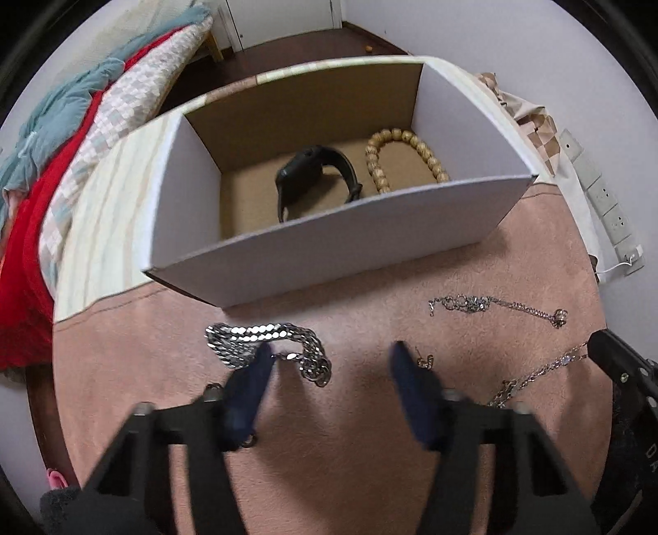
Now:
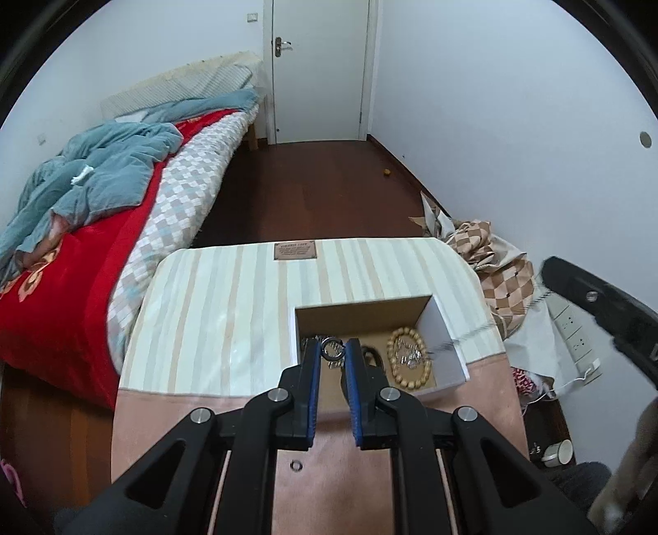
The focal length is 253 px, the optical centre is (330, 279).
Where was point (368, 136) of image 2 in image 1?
[344, 23]
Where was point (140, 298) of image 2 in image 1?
[70, 214]
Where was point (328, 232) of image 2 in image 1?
hidden
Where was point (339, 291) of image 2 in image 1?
hidden
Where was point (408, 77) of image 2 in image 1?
out of view
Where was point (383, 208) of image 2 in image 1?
hidden
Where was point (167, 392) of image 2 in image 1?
[81, 308]
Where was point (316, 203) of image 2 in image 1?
hidden
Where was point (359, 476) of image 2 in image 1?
[333, 413]
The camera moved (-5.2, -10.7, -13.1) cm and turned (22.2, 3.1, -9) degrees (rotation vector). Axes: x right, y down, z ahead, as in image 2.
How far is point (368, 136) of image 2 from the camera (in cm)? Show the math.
Match in image 1: (344, 23)
Lens distortion: too large to triangulate
Depth ≈ 217.8 cm
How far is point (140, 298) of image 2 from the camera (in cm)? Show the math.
Match in image 1: (70, 214)
Lens distortion: too large to triangulate
Depth ≈ 35.4 cm
